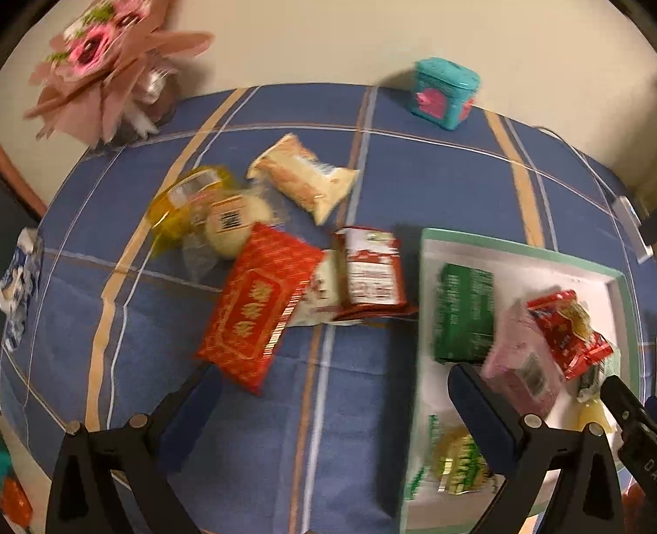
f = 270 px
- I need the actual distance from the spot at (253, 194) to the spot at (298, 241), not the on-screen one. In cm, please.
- 5.5 centimetres
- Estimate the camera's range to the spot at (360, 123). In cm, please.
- 31.0 centimetres
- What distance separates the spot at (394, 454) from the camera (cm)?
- 15.1 centimetres
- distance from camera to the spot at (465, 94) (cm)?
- 25.5 centimetres
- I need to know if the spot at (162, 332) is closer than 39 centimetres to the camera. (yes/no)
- yes
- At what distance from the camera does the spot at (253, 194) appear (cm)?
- 20.4 centimetres
